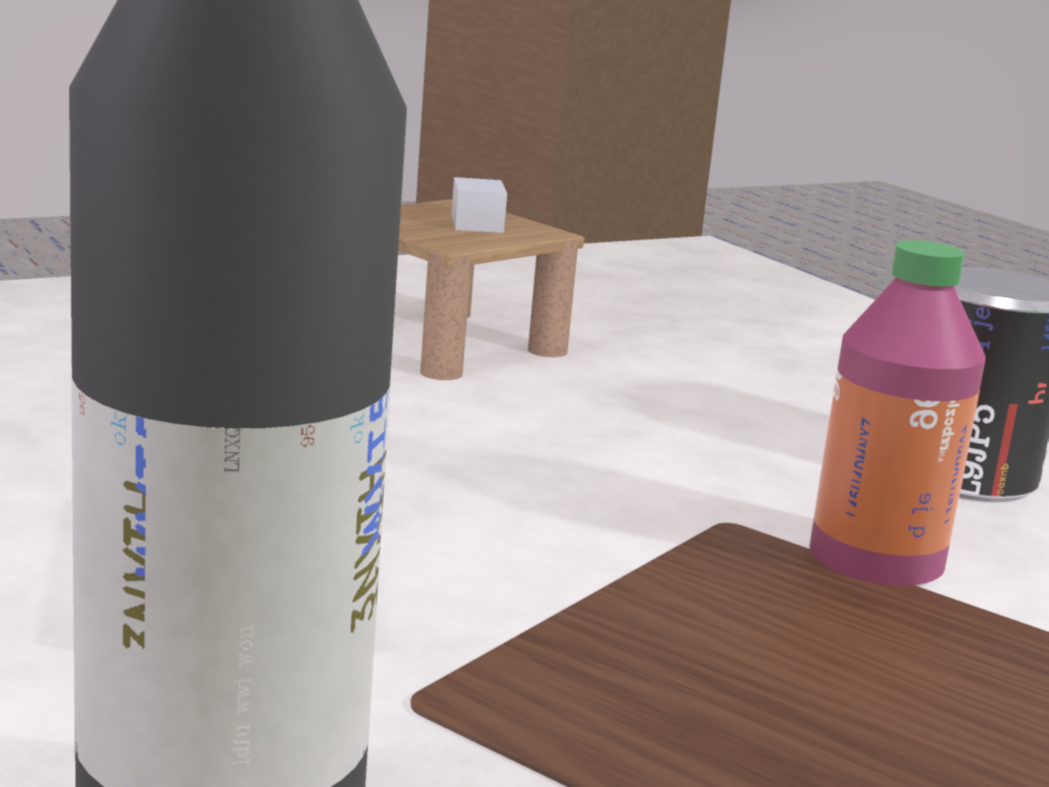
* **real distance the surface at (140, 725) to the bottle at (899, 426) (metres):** 0.379
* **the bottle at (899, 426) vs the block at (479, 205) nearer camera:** bottle
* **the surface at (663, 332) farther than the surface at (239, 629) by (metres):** 0.652
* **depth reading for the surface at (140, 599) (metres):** 0.417
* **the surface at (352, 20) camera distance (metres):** 0.397
